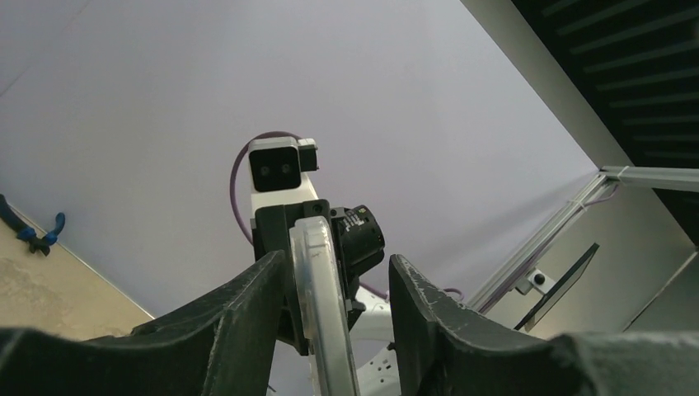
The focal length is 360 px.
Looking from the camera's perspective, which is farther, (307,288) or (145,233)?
(145,233)

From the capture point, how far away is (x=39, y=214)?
728mm

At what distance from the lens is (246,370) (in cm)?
9.2

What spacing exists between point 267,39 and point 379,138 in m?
0.312

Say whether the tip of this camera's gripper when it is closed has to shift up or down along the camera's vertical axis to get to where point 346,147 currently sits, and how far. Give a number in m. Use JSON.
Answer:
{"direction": "up", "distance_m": 0.142}

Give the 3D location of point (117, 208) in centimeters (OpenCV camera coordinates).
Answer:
(-50.4, 1.6, 74.4)

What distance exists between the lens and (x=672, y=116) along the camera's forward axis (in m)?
2.276

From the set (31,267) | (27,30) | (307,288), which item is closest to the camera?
(307,288)

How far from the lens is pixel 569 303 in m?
2.506

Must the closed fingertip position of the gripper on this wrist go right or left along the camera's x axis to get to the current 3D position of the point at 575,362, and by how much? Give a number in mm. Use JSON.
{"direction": "right", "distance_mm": 28}

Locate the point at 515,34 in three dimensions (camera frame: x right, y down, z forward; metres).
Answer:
(1.081, -1.122, 2.361)

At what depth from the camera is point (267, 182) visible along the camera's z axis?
0.309 m

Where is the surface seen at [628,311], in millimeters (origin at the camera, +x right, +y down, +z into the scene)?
(2020, 815, 2582)

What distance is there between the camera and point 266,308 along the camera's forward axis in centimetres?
11.2

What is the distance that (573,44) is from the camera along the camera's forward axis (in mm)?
2335

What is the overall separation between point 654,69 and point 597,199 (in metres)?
1.931

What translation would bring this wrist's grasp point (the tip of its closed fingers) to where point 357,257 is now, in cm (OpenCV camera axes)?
(1.0, 3.4, 21.5)

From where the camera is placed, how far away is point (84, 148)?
0.722 metres

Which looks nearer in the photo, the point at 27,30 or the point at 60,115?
the point at 27,30

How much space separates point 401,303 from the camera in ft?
0.351

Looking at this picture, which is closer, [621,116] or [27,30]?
[27,30]

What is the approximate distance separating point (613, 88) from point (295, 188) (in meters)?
2.906

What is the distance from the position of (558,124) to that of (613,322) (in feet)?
8.224

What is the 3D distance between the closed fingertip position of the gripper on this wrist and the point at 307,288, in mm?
33

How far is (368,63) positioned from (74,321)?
71.7 cm

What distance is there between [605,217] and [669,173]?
2091 millimetres

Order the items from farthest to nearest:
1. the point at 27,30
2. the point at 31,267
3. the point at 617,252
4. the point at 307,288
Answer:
the point at 617,252, the point at 27,30, the point at 31,267, the point at 307,288
